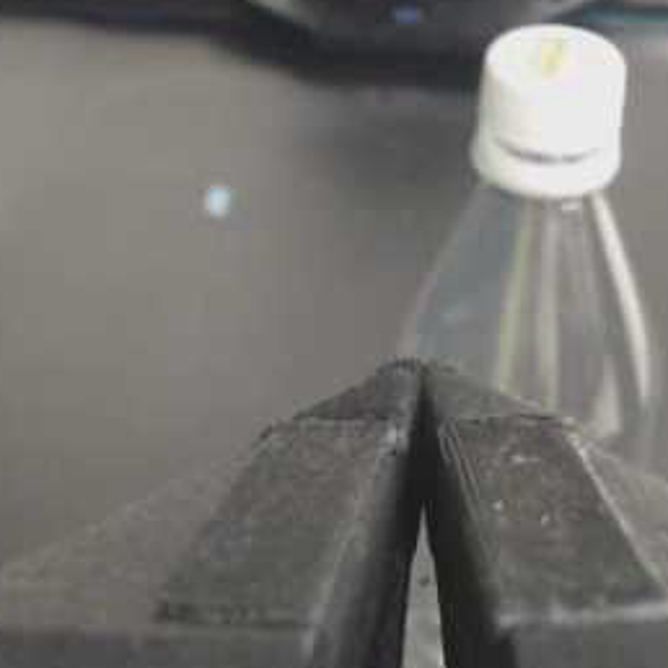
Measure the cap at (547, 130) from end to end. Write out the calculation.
True size ≈ 3.5 cm
Edges: (542, 198), (556, 28)
Apparent size = √((556 − 542)² + (198 − 28)²) = 171 px
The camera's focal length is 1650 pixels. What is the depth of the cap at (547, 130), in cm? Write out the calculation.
Depth = focal length × true size / apparent size = 1650 × 3.5 / 171 = 33.8 cm
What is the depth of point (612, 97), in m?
0.332
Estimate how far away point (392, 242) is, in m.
0.609
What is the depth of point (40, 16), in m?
0.757
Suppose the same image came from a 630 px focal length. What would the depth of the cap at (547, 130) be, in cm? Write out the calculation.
Depth = focal length × true size / apparent size = 630 × 3.5 / 171 = 12.9 cm
